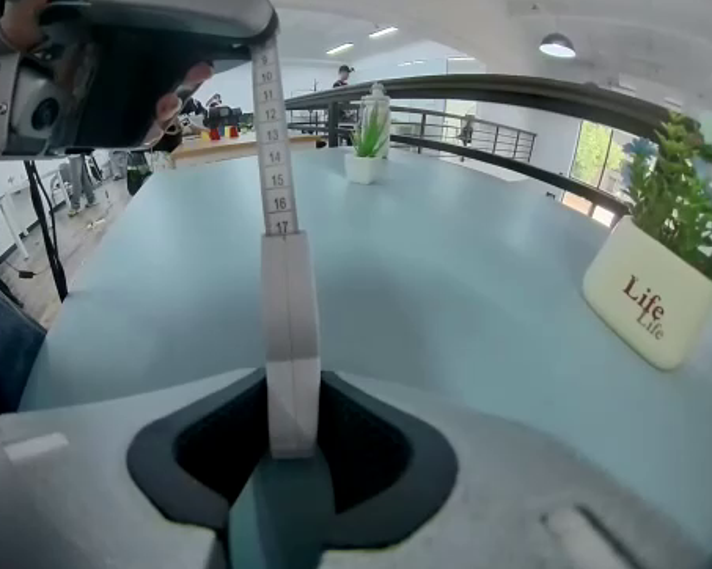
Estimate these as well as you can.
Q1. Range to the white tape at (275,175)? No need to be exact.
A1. 9 centimeters

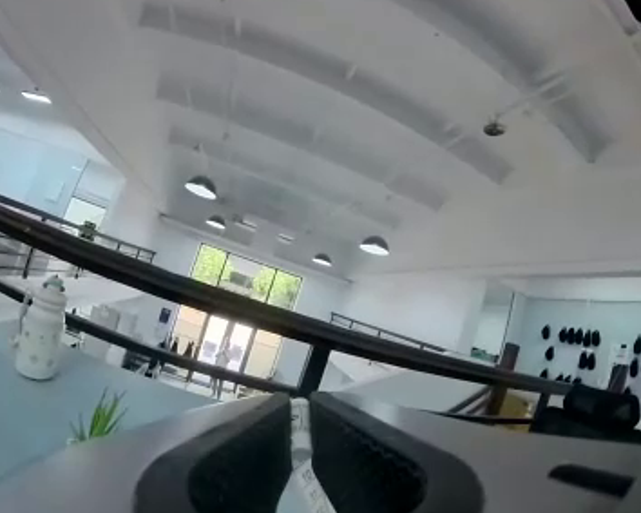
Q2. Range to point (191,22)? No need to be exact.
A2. 252 centimeters

